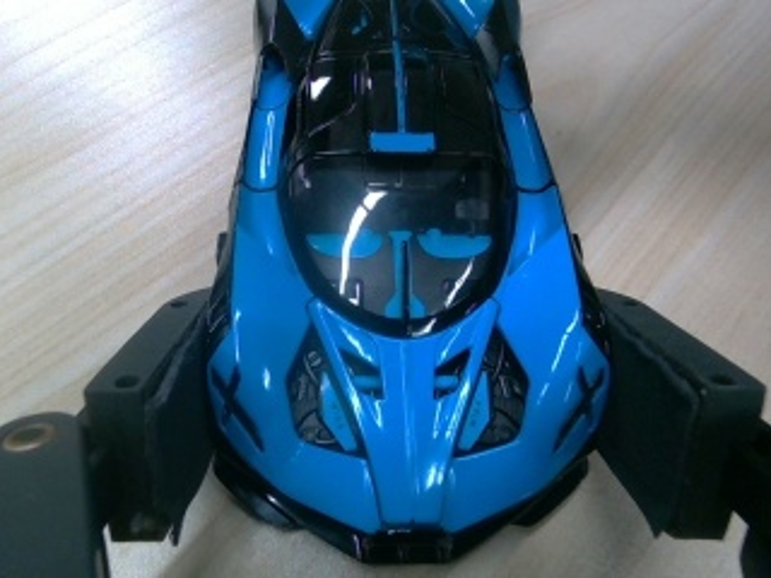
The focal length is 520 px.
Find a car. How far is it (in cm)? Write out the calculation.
Location: (408, 345)
Opposite edges: (218, 280), (589, 280)
Apparent size = 589 - 218 = 371 px
True size: about 5.8 cm
Depth = focal length * true size / apparent size = 520 * 5.8 / 371 = 8.1 cm
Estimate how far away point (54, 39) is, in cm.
16.2
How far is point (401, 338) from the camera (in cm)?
7.8
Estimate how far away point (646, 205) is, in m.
0.130
